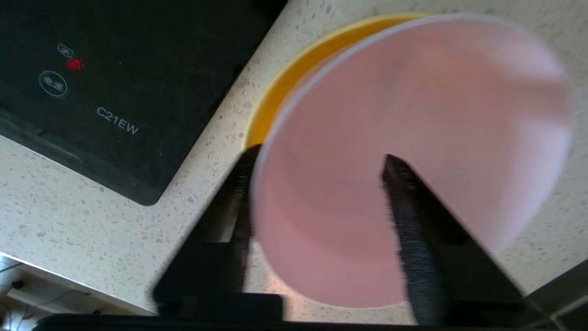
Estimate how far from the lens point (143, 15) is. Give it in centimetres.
13.4

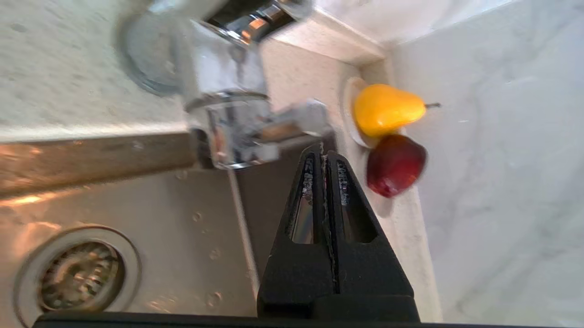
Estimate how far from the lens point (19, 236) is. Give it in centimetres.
27.4

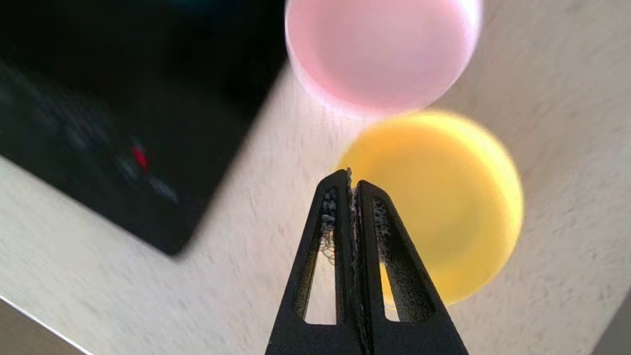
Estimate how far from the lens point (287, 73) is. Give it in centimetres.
34.2

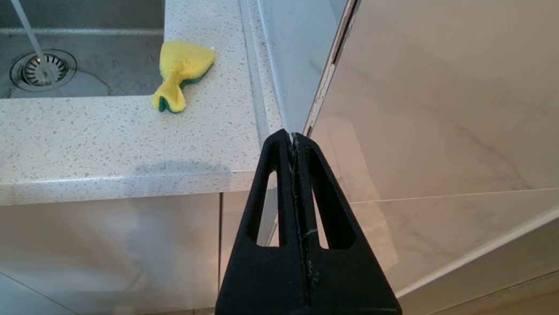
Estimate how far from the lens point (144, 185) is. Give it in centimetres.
31.9

